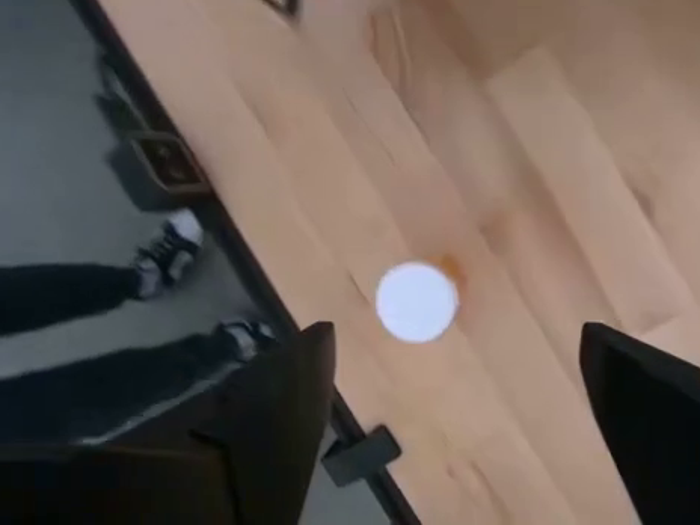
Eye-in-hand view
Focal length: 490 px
- lateral correction for the white cap: left by 1.2 centimeters
- depth of the white cap: 26.6 centimeters
